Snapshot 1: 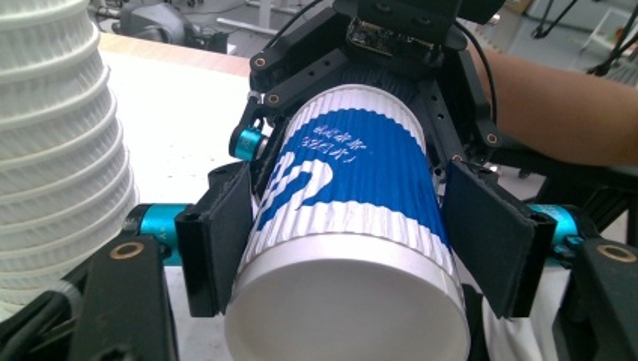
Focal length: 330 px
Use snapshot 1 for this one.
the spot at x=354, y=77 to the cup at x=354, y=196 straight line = 10 centimeters
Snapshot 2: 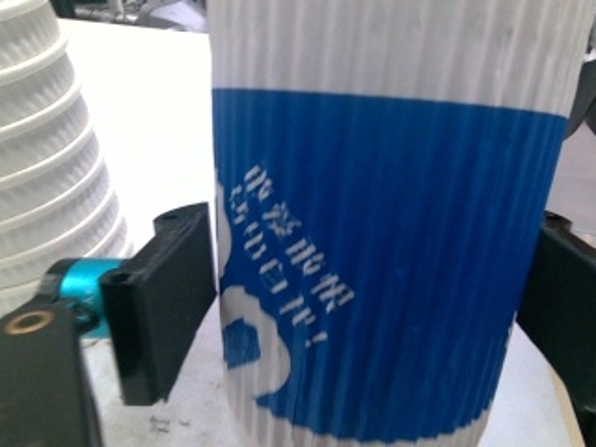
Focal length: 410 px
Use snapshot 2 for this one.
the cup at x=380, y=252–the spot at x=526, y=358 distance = 16 centimeters
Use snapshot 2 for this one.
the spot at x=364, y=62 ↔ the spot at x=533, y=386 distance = 18 centimeters
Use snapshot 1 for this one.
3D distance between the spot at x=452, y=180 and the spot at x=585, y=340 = 5 centimeters
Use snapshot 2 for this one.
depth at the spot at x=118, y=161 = 29 centimeters
